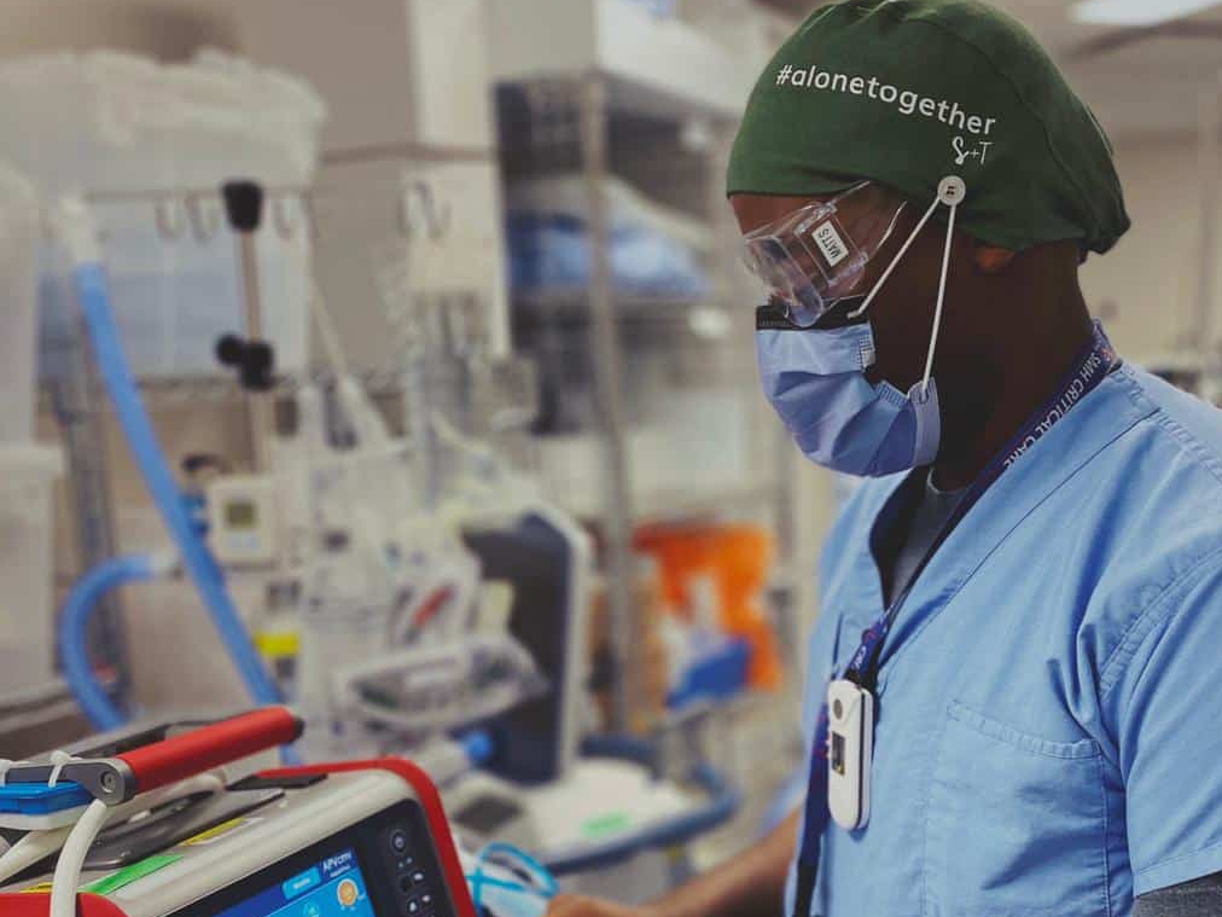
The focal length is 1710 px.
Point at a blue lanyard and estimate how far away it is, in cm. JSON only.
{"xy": [879, 637], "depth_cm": 118.7}
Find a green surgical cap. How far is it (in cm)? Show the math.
Pixel: (932, 119)
Opposite edges: (762, 76), (1113, 169)
Size in pixels = √((1113 − 762)² + (169 − 76)²) = 363 px
Actual size ≈ 22.8 cm
Depth = focal length × actual size ÷ size in pixels = 1710 × 22.8 ÷ 363 = 107.4 cm
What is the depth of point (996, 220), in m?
1.07
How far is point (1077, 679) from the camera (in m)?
1.03
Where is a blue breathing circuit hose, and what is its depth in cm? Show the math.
Pixel: (155, 459)
Opposite edges: (67, 212), (260, 702)
Size in pixels = √((260 − 67)² + (702 − 212)²) = 527 px
Actual size ≈ 59.3 cm
Depth = focal length × actual size ÷ size in pixels = 1710 × 59.3 ÷ 527 = 192.4 cm
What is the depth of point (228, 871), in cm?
99.7
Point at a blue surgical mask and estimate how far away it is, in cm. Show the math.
Pixel: (841, 383)
Opposite edges: (821, 465), (949, 175)
Size in pixels = √((949 − 821)² + (465 − 175)²) = 317 px
Actual size ≈ 21.3 cm
Depth = focal length × actual size ÷ size in pixels = 1710 × 21.3 ÷ 317 = 114.9 cm
